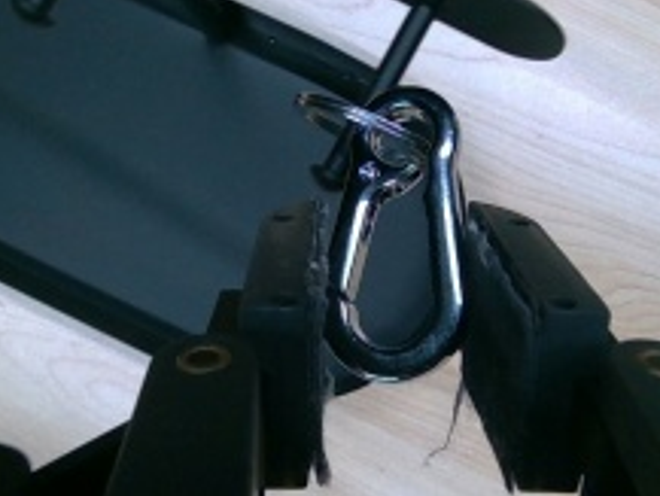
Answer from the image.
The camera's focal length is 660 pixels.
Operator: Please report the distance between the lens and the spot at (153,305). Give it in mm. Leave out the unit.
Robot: 313
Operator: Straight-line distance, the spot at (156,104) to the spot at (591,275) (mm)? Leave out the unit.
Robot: 220
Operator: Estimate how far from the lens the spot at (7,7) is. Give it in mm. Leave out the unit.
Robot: 315
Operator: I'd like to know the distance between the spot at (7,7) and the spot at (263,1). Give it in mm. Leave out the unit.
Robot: 123
